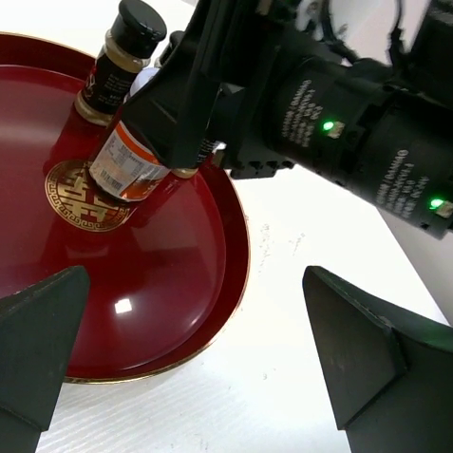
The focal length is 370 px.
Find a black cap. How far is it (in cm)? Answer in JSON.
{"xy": [138, 28], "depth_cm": 27.4}
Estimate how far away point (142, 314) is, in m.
0.27
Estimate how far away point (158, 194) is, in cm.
34.7
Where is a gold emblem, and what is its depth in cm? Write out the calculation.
Location: (81, 203)
Opposite edges: (53, 167), (110, 229)
Apparent span = sqrt((110 - 53)^2 + (229 - 167)^2) = 84 px
True span: about 6.7 cm
Distance = focal length * true span / apparent span = 370 * 6.7 / 84 = 29.5 cm
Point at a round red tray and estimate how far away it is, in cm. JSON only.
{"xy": [7, 211], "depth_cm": 25.1}
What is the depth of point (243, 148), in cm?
19.8
